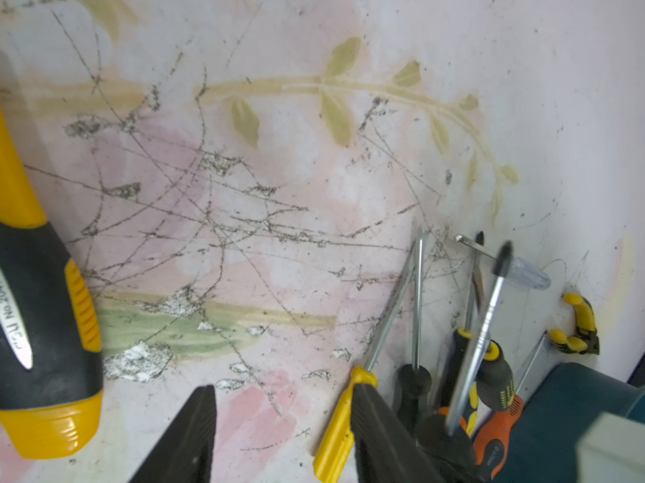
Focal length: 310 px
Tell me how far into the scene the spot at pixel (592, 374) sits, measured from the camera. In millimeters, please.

384 mm

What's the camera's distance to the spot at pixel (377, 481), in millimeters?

80 mm

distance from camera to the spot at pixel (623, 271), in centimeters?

44.6 cm

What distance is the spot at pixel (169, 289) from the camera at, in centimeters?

13.8 cm

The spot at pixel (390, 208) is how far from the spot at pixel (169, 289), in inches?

5.2 in

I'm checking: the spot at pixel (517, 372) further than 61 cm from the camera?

No

